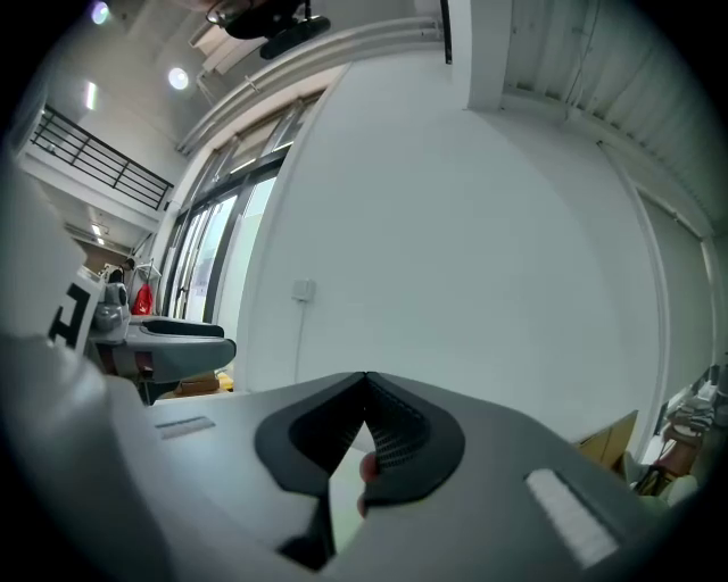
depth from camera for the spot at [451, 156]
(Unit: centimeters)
60.7 cm
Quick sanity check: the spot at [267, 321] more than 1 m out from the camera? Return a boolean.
False
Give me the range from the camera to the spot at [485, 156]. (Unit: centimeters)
56.3 cm
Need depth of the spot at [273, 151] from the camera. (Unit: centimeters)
143.3 cm
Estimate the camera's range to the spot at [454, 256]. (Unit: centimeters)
53.5 cm
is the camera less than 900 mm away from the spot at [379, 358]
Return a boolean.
True
